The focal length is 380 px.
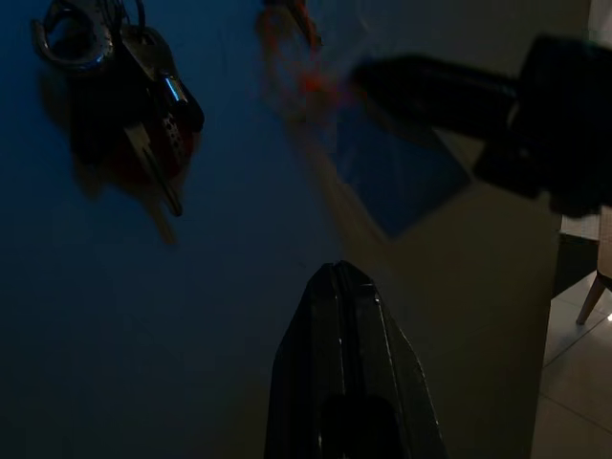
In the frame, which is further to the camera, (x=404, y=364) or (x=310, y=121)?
(x=310, y=121)

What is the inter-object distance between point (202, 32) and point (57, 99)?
6.5 centimetres

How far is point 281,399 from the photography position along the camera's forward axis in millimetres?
74

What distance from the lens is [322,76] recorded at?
0.668ft

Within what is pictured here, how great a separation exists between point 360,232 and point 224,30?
134mm

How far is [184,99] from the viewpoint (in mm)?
144

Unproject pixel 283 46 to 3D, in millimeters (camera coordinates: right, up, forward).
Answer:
(-11, 92, 189)

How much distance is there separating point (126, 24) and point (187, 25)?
0.107ft

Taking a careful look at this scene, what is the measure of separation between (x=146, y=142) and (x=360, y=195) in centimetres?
12.8

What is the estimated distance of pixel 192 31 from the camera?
16.2cm

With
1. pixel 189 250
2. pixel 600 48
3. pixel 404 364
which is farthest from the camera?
pixel 189 250

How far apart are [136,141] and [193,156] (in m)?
0.03

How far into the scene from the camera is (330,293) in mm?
88

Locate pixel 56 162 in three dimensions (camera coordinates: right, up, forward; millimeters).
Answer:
(-94, 26, 143)

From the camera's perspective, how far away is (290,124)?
0.20m

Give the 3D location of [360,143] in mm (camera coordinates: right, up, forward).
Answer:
(33, 51, 225)

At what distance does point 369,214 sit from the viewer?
23.8cm

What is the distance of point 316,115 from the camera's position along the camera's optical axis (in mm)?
206

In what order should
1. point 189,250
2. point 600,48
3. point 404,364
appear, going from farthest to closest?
point 189,250 > point 600,48 > point 404,364

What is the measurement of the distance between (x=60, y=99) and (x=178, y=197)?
2.24 inches

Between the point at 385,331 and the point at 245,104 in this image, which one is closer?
the point at 385,331

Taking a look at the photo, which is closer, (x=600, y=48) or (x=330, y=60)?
(x=600, y=48)

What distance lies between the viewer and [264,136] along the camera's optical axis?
192mm
